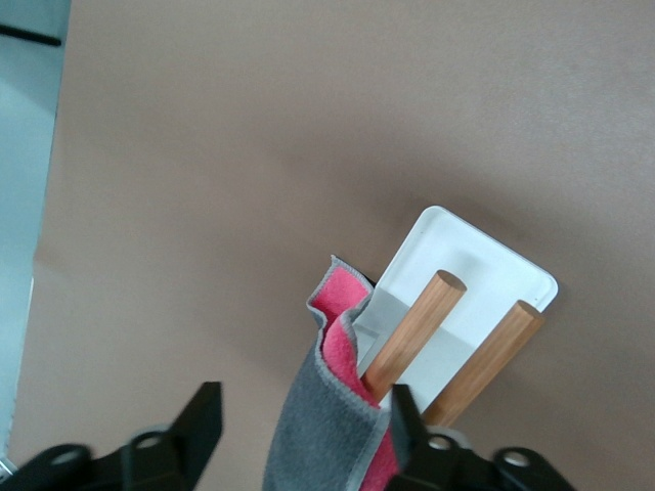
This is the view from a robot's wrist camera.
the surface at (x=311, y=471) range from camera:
18.3 cm
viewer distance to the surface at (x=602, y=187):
24.0 cm
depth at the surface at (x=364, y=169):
29.7 cm
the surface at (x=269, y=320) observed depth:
36.9 cm
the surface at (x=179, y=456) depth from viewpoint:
11.3 cm
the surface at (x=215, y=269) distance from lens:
38.0 cm
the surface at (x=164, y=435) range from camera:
11.5 cm
